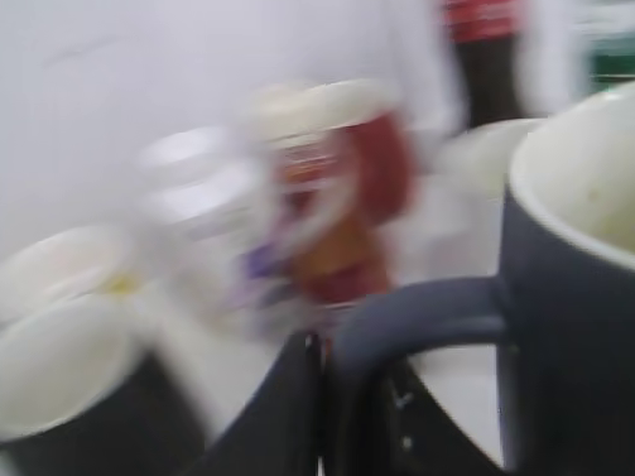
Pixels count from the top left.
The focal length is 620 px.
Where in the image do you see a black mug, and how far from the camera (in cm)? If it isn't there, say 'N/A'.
[62, 416], 24.3 cm
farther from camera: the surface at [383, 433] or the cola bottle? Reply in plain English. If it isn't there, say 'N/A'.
I think the cola bottle.
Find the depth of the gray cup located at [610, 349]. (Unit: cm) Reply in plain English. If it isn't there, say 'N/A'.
Approximately 7.3 cm.
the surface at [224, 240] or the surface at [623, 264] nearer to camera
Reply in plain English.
Should be the surface at [623, 264].
